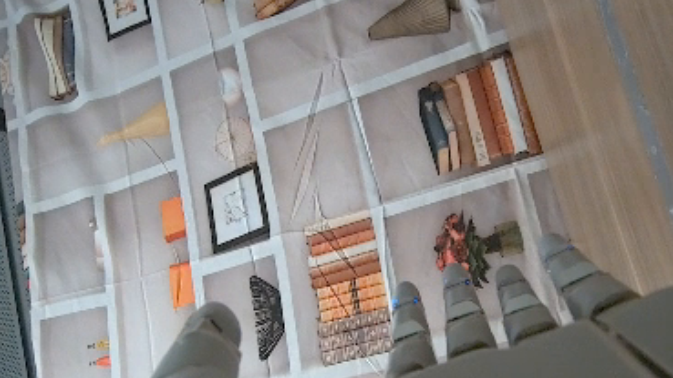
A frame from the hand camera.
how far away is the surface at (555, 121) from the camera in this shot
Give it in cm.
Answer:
In camera coordinates, the surface at (555, 121) has a depth of 42.3 centimeters.
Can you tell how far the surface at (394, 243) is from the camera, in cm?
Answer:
Seen from the camera, the surface at (394, 243) lies at a depth of 54.9 centimeters.
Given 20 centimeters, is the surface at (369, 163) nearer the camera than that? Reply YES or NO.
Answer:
NO
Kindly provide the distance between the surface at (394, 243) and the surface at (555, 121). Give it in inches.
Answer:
Measured point to point, the surface at (394, 243) and the surface at (555, 121) are 9.5 inches apart.
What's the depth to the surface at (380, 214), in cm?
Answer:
From where the picture was taken, the surface at (380, 214) is about 56.6 centimeters away.
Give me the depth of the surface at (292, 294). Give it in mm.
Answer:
The distance from the camera to the surface at (292, 294) is 583 millimeters.
